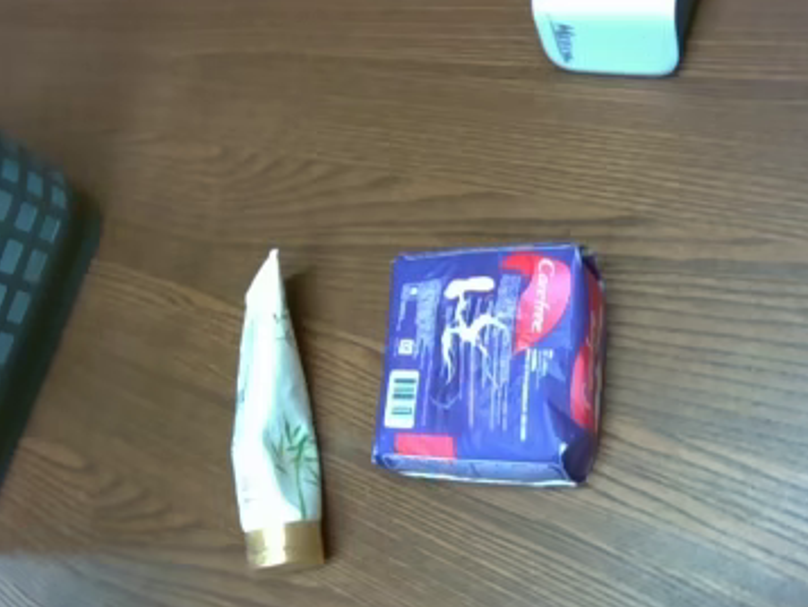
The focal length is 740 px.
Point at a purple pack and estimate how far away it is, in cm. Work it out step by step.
Position in the image: (494, 320)
Edge pixels: (484, 481), (497, 248)
Apparent size = sqrt((497 - 484)^2 + (481 - 248)^2) = 233 px
Actual size ≈ 13.1 cm
Distance = focal length * actual size / apparent size = 740 * 13.1 / 233 = 41.6 cm
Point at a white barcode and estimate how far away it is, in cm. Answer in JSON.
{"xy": [404, 379], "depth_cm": 42.4}
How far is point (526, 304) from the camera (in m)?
0.397
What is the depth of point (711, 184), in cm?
42.9
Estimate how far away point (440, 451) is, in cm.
40.7
